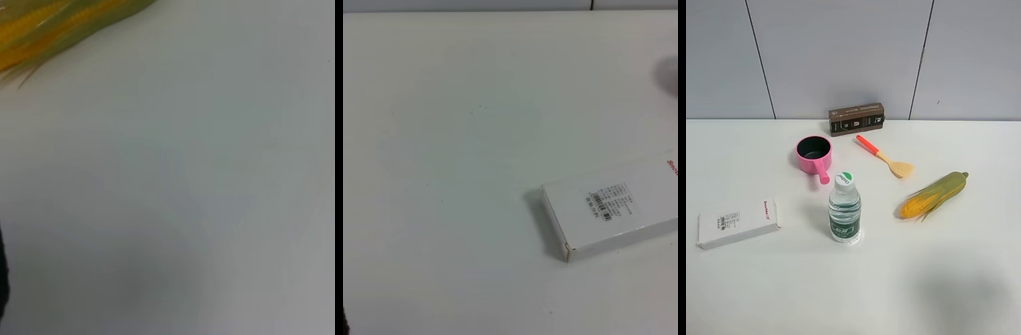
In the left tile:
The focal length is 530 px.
Input: Hey, is the corn at (55, 8) within 20 cm of your fingertips right now? (yes/no)
Output: no
